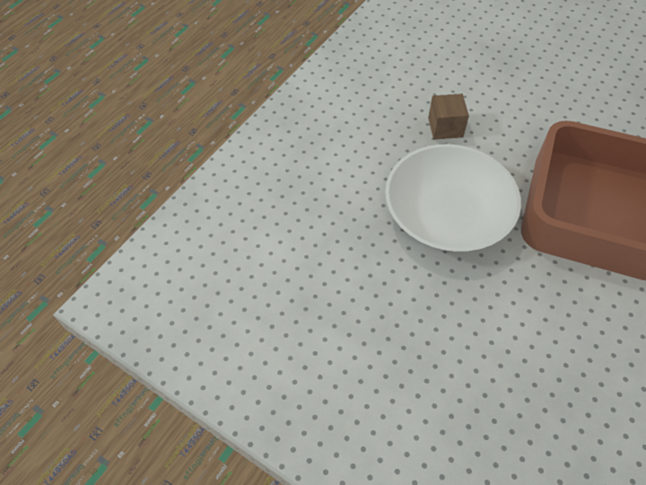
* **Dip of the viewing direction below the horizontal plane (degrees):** 57
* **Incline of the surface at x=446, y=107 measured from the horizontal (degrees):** 0
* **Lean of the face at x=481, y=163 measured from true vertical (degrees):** 36
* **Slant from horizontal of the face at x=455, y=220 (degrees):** 0
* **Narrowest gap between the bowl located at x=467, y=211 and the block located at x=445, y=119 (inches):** 1
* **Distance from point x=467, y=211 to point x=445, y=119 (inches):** 4
